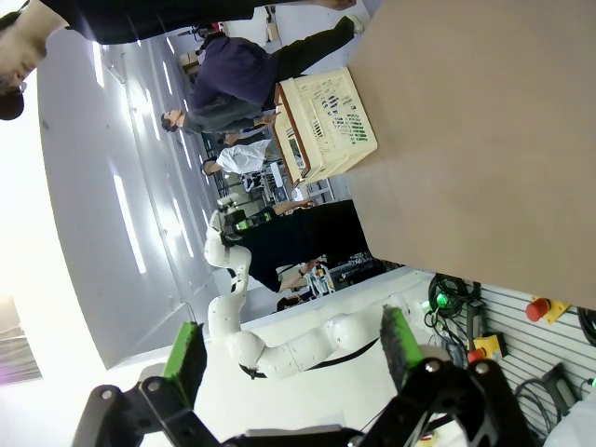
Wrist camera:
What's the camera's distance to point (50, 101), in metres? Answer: 1.97 meters
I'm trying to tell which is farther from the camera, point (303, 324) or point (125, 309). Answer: point (125, 309)
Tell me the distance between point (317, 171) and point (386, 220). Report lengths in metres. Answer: 0.26 meters
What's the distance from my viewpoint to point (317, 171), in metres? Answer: 0.94 meters
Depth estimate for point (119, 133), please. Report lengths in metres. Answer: 3.38 meters
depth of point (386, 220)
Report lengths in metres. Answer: 1.00 meters
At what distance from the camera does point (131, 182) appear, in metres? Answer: 3.45 meters
